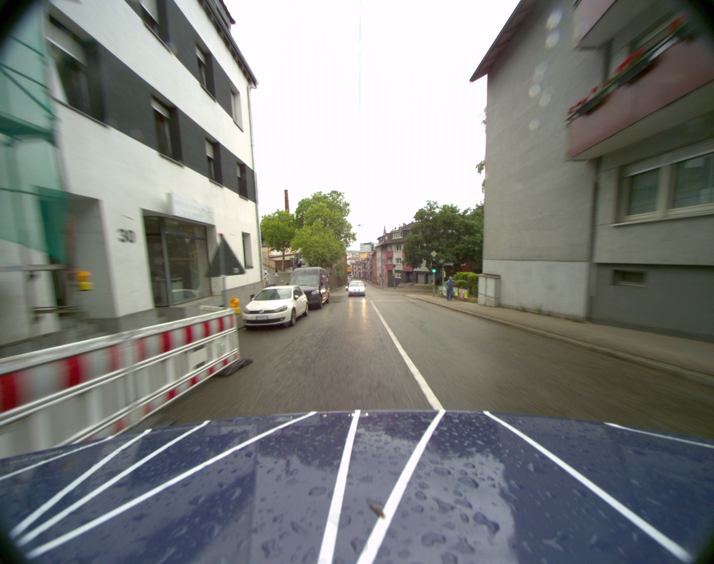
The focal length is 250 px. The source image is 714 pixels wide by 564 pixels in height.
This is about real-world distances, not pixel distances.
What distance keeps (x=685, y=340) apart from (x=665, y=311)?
2.09 ft

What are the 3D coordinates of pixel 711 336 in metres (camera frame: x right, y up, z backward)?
(6.57, -0.96, -4.66)

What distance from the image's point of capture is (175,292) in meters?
9.23

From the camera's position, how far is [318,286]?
1484 cm

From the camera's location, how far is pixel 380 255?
2832 inches

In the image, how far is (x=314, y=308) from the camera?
14.5 meters

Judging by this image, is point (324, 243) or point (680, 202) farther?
point (324, 243)

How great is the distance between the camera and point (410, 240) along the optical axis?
113 feet

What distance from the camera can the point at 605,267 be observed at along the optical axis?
6644mm

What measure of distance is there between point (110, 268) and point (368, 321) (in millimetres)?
7614

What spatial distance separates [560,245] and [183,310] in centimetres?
1194

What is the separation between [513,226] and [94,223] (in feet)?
42.6

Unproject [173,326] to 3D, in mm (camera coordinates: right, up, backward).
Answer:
(-5556, -1254, -7541)

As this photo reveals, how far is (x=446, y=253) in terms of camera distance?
31982 millimetres

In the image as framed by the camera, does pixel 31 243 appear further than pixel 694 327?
No

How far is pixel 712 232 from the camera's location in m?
4.53

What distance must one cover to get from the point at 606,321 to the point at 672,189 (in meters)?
3.28

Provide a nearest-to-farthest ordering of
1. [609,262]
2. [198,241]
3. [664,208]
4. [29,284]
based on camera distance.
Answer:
[29,284] → [664,208] → [609,262] → [198,241]

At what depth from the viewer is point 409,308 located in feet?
46.7

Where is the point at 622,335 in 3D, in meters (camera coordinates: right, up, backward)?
(6.40, -1.21, -6.06)

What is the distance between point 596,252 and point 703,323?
105 inches

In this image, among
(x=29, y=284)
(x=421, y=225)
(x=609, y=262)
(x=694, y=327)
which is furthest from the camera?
(x=421, y=225)

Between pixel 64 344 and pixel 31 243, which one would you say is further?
pixel 64 344
